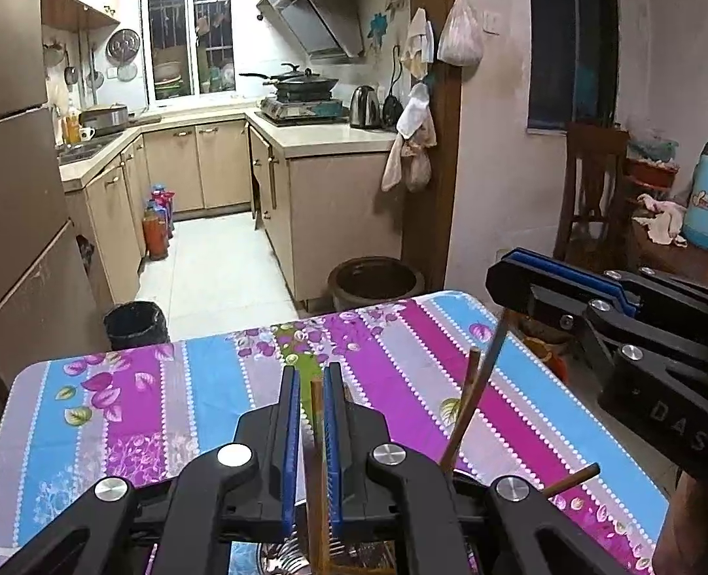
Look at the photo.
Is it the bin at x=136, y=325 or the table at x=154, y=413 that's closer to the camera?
The table is closer.
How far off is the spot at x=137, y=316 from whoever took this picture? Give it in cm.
Around 145 cm.
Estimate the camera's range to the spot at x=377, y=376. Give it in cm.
I'd say 53 cm.
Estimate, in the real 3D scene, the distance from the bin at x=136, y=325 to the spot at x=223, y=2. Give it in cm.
About 277 cm.
